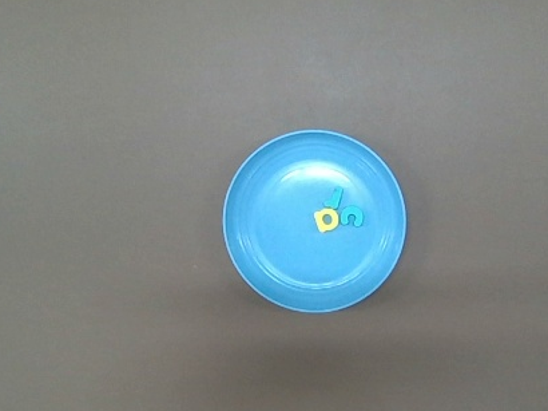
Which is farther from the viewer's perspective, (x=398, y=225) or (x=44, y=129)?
(x=44, y=129)

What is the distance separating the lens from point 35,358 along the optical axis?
0.626 m

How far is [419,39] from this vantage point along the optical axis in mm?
553

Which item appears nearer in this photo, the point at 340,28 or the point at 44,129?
the point at 340,28

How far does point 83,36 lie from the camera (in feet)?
1.960

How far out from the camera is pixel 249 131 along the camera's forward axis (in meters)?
0.581

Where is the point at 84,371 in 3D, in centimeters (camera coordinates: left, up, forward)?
(22.6, -19.9, 61.9)

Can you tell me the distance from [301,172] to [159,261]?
192 mm

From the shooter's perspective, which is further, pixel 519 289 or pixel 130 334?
pixel 130 334

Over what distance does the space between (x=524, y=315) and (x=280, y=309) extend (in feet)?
0.907

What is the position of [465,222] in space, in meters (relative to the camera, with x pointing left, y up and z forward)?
(-0.212, -0.019, 0.559)

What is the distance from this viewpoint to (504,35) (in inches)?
21.37

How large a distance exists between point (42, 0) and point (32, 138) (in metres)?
0.149

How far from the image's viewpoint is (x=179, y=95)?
588 mm

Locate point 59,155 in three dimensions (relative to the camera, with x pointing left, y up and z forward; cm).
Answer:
(24.2, 5.5, 60.9)

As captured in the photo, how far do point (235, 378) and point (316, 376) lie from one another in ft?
0.309

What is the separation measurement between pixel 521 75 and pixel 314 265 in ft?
0.986

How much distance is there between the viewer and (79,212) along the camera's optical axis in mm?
610

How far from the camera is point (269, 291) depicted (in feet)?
1.868

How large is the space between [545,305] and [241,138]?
38.8cm

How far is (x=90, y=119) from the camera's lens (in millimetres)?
602
